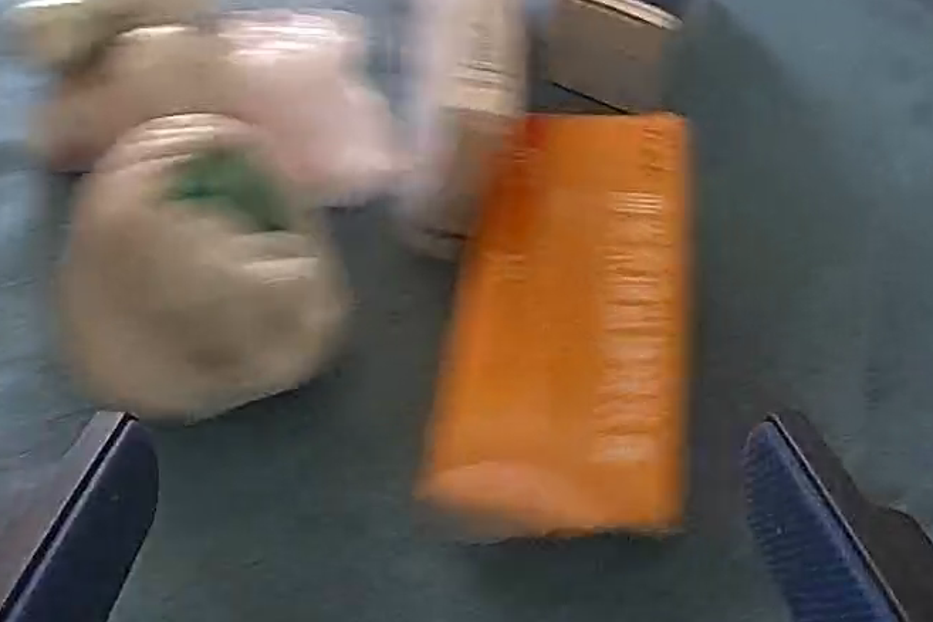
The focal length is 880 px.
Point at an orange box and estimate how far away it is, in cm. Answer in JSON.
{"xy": [564, 359], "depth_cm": 17.2}
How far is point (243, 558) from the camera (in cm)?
16.4
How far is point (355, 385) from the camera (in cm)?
19.4
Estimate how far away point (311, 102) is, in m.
0.210
